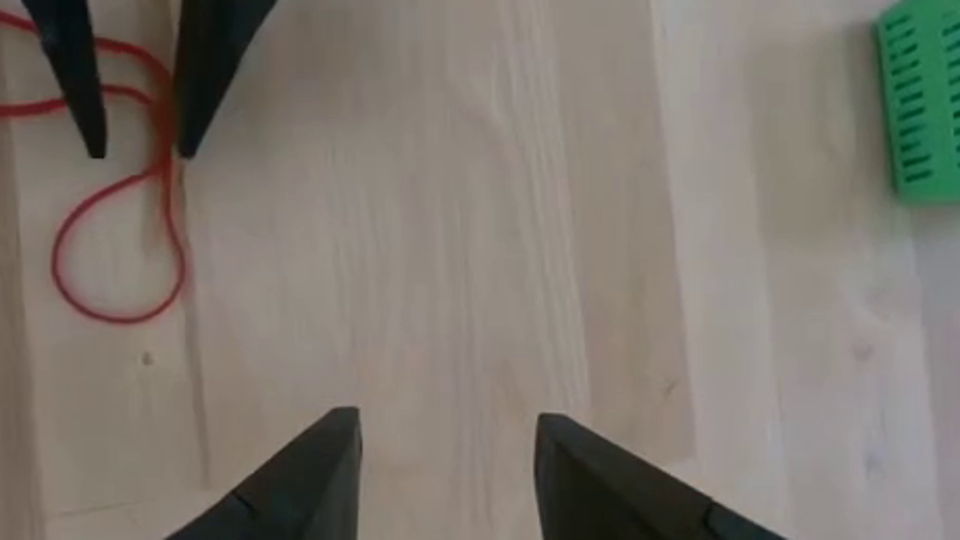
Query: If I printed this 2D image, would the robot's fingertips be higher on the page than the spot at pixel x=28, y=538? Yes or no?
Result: yes
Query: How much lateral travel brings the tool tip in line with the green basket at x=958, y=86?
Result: 224 mm right
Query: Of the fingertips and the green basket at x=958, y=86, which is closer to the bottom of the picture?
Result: the fingertips
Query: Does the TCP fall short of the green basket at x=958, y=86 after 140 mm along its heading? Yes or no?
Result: yes
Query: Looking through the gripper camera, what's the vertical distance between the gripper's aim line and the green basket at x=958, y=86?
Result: 49 mm up
